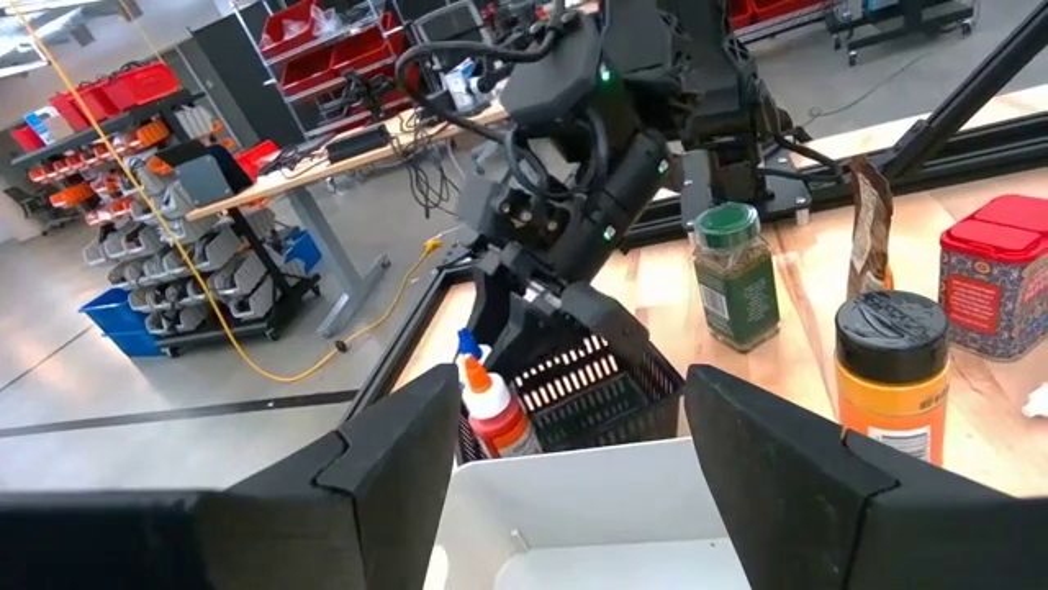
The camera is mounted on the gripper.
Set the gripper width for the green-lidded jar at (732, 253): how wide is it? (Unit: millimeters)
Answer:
About 51 mm.
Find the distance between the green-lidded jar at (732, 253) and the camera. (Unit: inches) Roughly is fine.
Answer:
Depth: 15 in.
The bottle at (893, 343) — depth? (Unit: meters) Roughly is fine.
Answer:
About 0.23 m from the camera.
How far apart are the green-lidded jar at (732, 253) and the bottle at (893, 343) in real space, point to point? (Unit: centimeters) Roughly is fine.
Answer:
15 cm or so.
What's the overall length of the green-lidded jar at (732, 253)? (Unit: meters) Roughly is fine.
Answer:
around 0.11 m
